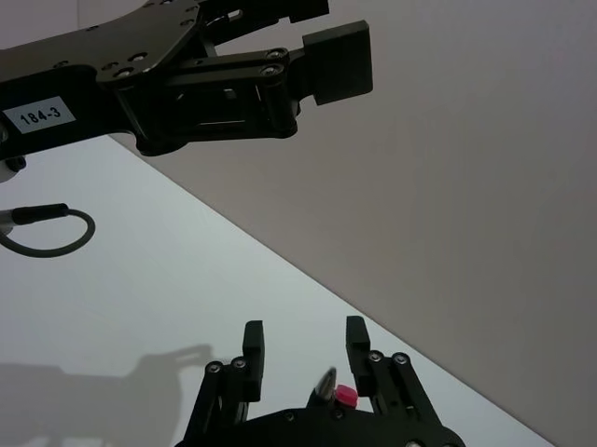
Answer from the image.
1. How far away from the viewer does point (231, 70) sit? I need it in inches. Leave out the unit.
4.4
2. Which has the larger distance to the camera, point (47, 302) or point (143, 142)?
point (47, 302)
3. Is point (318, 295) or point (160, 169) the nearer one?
point (318, 295)
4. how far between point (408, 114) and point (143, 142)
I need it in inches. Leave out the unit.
12.5
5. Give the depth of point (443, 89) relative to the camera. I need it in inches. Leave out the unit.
14.0
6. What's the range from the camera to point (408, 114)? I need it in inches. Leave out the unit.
15.1
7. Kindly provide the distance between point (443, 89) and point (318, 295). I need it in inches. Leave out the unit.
11.2
